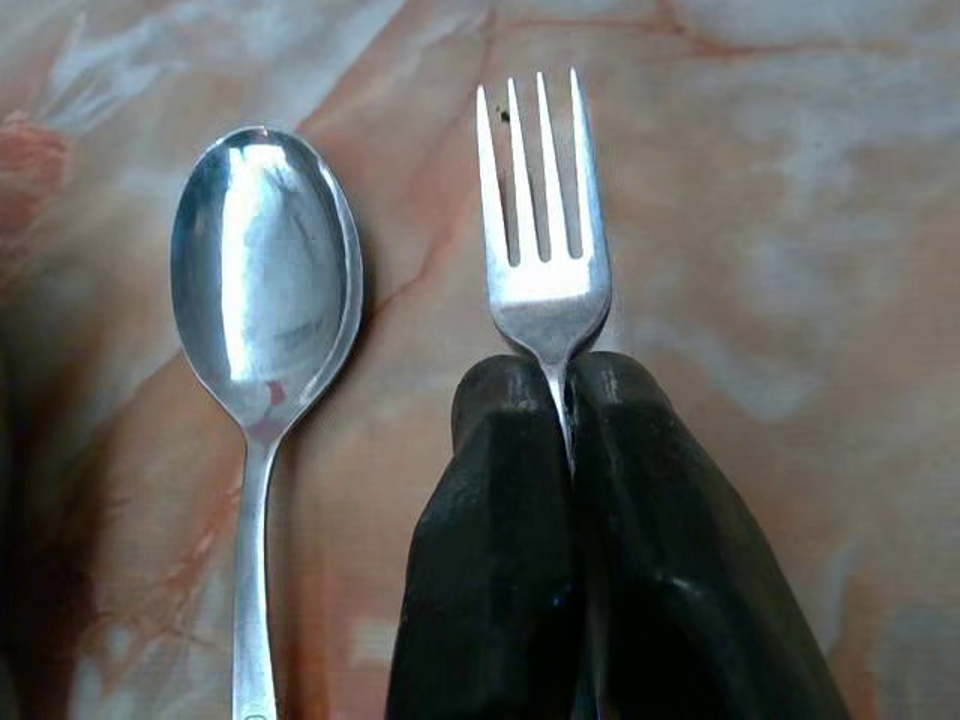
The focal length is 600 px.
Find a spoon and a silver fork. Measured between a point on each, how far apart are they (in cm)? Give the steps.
Spoon: pixel (264, 246), depth ≈ 11.9 cm
Silver fork: pixel (548, 303), depth ≈ 12.0 cm
Offset in the image plane ≈ 5.8 cm
Depth offset = 12.0 - 11.9 = 0.1 cm
Total distance = √(offset in the image plane² + depth offset²) = √(5.8² + 0.1²) = 5.8 cm
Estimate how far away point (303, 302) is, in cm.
11.8
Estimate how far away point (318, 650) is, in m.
0.106
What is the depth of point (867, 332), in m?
0.106
